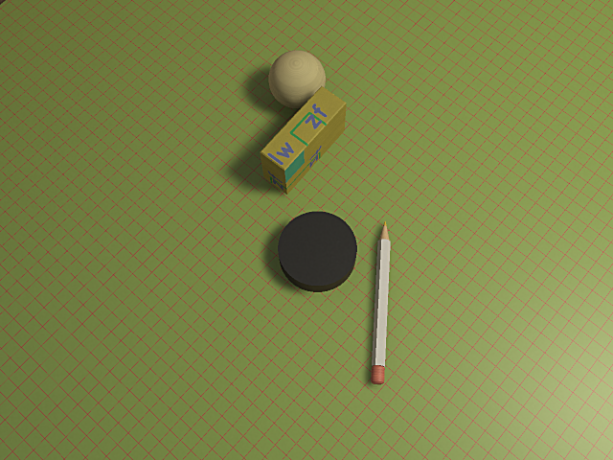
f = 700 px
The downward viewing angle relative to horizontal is 69 deg.
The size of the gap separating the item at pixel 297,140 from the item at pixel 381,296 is 7 cm.
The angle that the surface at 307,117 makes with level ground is 0 deg.
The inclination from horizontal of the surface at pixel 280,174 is 90 deg.
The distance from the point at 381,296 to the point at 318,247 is 5 cm.
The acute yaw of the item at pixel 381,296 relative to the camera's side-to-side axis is 85 deg.
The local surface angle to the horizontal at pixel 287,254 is 0 deg.
